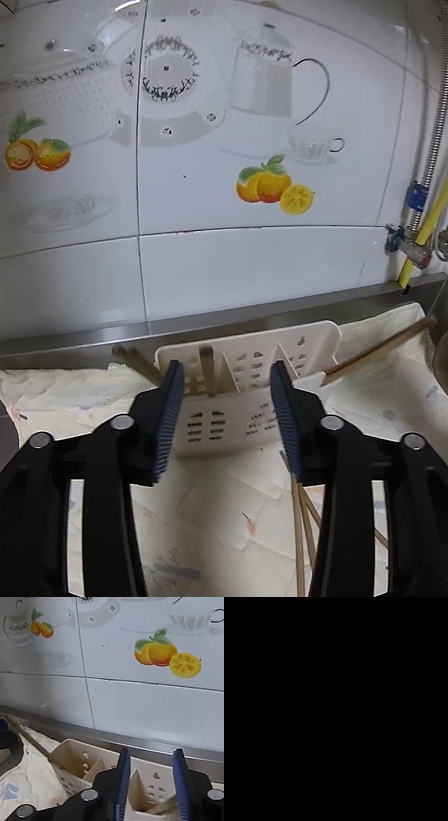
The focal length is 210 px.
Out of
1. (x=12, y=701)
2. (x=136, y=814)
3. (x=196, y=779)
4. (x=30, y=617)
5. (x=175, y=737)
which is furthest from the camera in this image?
(x=12, y=701)

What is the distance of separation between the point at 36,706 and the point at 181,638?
375mm

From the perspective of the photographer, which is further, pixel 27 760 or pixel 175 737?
pixel 27 760

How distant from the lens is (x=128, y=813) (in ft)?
0.866

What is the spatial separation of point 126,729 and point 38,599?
297 mm

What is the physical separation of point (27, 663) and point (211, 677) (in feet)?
1.239

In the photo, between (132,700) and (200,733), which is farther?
(132,700)

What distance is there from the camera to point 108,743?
392 millimetres

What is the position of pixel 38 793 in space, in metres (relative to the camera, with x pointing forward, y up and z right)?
(0.429, -0.182, -0.168)

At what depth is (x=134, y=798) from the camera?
0.301m

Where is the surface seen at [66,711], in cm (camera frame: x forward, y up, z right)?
(45.3, -0.6, -9.9)

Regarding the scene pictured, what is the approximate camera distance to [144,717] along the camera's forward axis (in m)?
0.359

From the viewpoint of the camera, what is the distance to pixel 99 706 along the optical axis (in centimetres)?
39.9

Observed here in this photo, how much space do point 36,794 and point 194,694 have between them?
1.247 feet

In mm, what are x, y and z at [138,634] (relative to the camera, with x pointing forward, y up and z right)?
(293, 107, 36)

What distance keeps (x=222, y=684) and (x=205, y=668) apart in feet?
0.113

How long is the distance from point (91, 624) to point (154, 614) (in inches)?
4.14

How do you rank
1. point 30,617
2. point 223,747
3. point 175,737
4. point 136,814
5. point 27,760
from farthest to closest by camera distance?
point 27,760, point 30,617, point 175,737, point 223,747, point 136,814

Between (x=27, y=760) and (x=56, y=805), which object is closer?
(x=56, y=805)

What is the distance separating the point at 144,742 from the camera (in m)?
0.374

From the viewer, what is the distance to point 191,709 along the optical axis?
30.8cm

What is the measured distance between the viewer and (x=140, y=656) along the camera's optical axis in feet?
1.014

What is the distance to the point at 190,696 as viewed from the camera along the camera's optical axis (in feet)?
0.984
